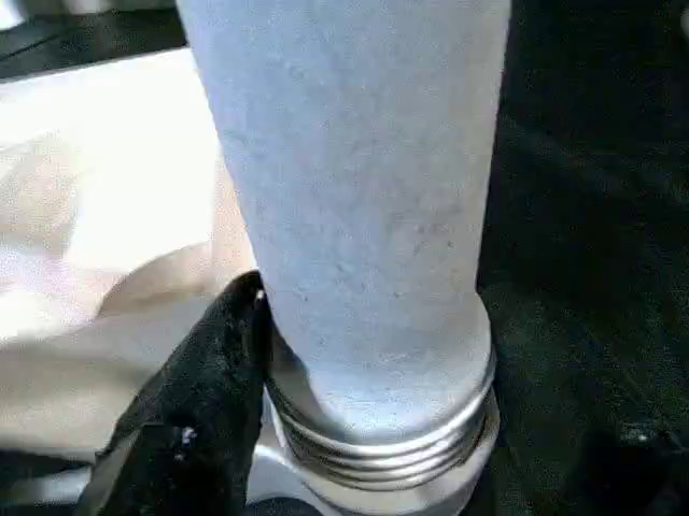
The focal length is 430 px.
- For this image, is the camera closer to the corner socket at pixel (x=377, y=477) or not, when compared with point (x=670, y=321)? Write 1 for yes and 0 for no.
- 1
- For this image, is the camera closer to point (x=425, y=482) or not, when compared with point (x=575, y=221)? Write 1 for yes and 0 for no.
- 1
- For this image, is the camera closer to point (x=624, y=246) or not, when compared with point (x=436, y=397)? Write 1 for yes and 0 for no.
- 0
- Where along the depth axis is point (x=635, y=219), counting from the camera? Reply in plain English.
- Its depth is about 19.2 cm.
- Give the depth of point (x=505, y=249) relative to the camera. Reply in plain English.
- That's 18.8 cm.
